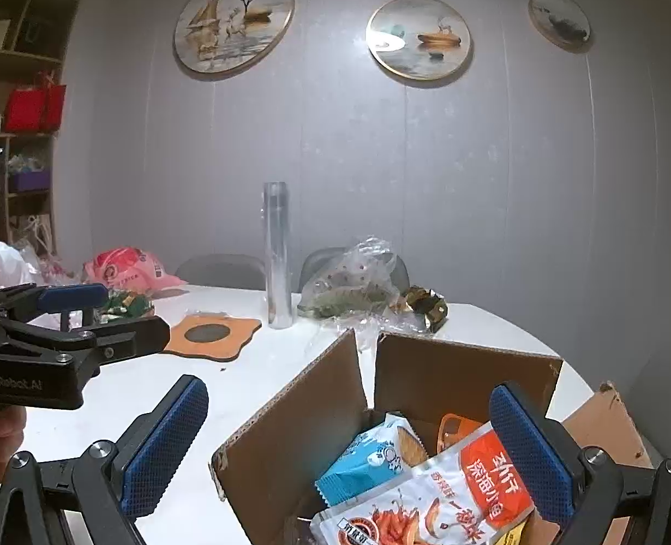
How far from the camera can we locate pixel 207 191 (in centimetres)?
133.0

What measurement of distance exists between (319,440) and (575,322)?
1446 mm

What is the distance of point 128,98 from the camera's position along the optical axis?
50.42 inches

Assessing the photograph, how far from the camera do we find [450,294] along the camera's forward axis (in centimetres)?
125.0

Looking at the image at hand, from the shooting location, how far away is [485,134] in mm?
1084

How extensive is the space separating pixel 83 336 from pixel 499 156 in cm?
130.0

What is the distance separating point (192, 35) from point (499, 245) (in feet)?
5.27

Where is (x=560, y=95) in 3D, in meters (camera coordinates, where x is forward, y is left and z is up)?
(0.968, -0.877, 0.712)

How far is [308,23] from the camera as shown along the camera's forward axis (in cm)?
107.5

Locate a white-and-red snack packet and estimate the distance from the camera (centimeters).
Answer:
[427,519], 13.0 centimeters

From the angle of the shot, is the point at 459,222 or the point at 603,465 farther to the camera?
the point at 459,222

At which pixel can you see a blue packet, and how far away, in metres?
[368,464], 0.166 metres

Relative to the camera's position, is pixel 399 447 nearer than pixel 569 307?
Yes

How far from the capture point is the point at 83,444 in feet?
0.95

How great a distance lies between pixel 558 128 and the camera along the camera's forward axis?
100.8 centimetres

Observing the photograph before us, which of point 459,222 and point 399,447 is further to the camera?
point 459,222

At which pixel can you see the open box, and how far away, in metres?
(303,431), 0.165 metres

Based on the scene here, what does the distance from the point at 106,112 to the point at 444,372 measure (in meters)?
1.93

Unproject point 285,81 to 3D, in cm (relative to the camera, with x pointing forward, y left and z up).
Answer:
(116.5, 20.2, 75.4)

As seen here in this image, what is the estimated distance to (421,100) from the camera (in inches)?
43.19
